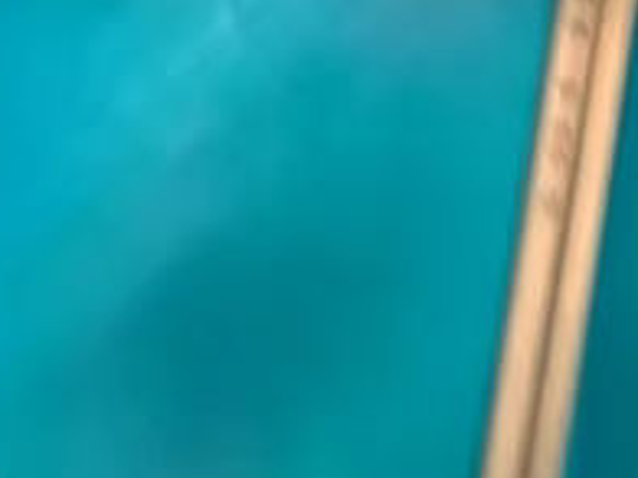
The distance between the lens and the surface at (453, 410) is 207 mm.
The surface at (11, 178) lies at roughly 206 mm from the camera.
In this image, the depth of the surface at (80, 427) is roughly 210 mm.
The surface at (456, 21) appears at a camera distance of 199 mm.
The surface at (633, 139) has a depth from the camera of 196 mm.
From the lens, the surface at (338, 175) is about 203 mm away.
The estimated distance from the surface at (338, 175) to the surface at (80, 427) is 69 mm.
